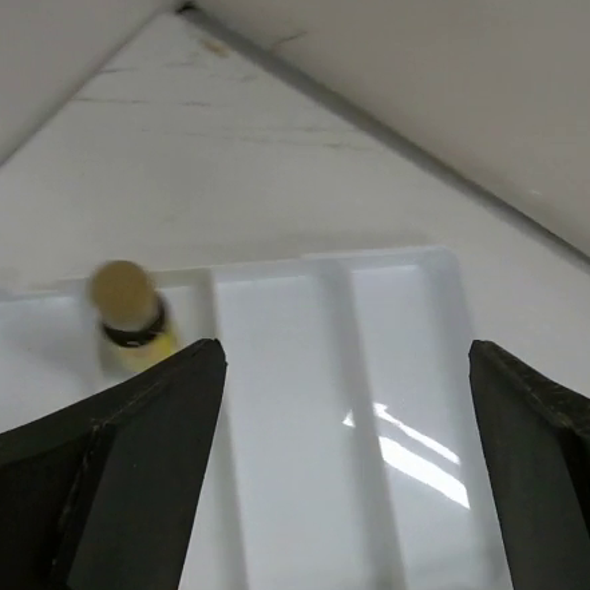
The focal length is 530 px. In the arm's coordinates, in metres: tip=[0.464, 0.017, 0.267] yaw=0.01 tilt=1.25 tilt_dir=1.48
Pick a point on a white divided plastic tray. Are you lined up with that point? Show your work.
White divided plastic tray: at (345, 493)
Going straight down, the gripper lands at: (260, 432)
Gap right in the image ~ 0.066 m
Gap up in the image ~ -0.043 m
Image right, in the arm's axes = (cos(yaw), sin(yaw)) = (cos(0.01), sin(0.01)) = (1.000, 0.010)
Image up, in the arm's axes = (-sin(yaw), cos(yaw)) = (-0.010, 1.000)
Move = gap right * image right + gap up * image up = 0.066 * (1.000, 0.010) + (-0.043) * (-0.010, 1.000) = (0.066, -0.042) m
New position = tip + move = (0.464, 0.017) + (0.066, -0.042) = (0.530, -0.025) m
Length of the move = sqrt(0.066**2 + (-0.042)**2) = 0.078 m
Lined up (within 0.02 m)? 0.078 >= 0.02, so no
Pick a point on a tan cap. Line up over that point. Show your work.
Tan cap: at (123, 293)
Going straight down, the gripper lands at: (260, 432)
Gap right in the image ~ -0.082 m
Gap up in the image ~ 0.050 m
Image right, in the arm's axes = (cos(yaw), sin(yaw)) = (cos(0.01), sin(0.01)) = (1.000, 0.010)
Image up, in the arm's axes = (-sin(yaw), cos(yaw)) = (-0.010, 1.000)
Move = gap right * image right + gap up * image up = -0.082 * (1.000, 0.010) + 0.050 * (-0.010, 1.000) = (-0.083, 0.049) m
New position = tip + move = (0.464, 0.017) + (-0.083, 0.049) = (0.381, 0.066) m
Length of the move = sqrt((-0.083)**2 + 0.049**2) = 0.096 m
Lined up already (within 0.02 m)? 0.096 >= 0.02, so no
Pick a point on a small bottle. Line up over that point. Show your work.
Small bottle: at (138, 329)
Going straight down, the gripper lands at: (260, 432)
Gap right in the image ~ -0.077 m
Gap up in the image ~ 0.041 m
Image right, in the arm's axes = (cos(yaw), sin(yaw)) = (cos(0.01), sin(0.01)) = (1.000, 0.010)
Image up, in the arm's axes = (-sin(yaw), cos(yaw)) = (-0.010, 1.000)
Move = gap right * image right + gap up * image up = -0.077 * (1.000, 0.010) + 0.041 * (-0.010, 1.000) = (-0.077, 0.040) m
New position = tip + move = (0.464, 0.017) + (-0.077, 0.040) = (0.387, 0.057) m
Length of the move = sqrt((-0.077)**2 + 0.040**2) = 0.087 m
Lined up already (within 0.02 m)? 0.087 >= 0.02, so no
